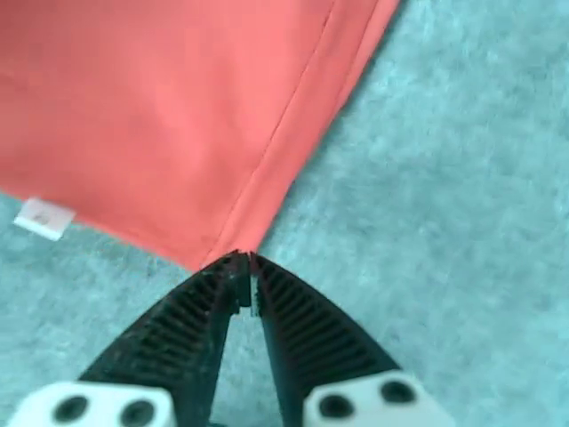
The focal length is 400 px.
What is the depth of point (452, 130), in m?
0.18
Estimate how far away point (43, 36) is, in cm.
15.3
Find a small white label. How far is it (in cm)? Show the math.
Location: (43, 218)
Edges: (22, 208), (65, 227)
Size in the image = √((65 − 22)² + (227 − 208)²) = 47 px
True size ≈ 1.8 cm
Distance from the camera = focal length × true size ÷ size in the image = 400 × 1.8 ÷ 47 = 15.3 cm
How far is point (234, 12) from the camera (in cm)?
15.8
